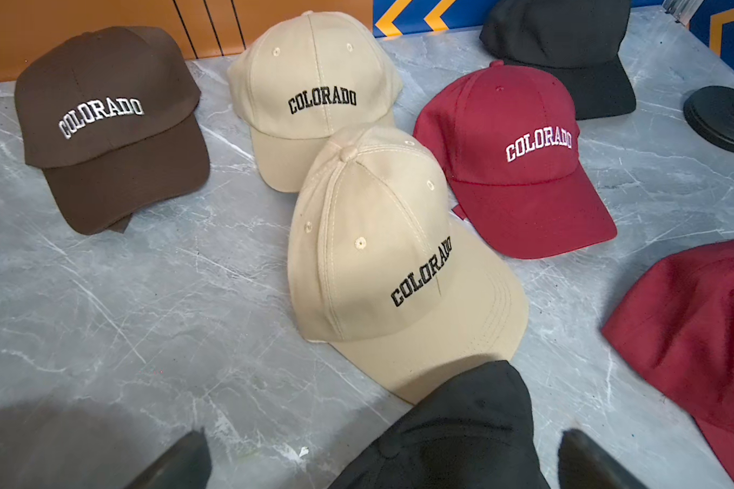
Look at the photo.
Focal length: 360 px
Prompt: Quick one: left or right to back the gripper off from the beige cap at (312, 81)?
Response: right

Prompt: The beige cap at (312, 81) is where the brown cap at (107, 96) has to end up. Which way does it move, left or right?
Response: right

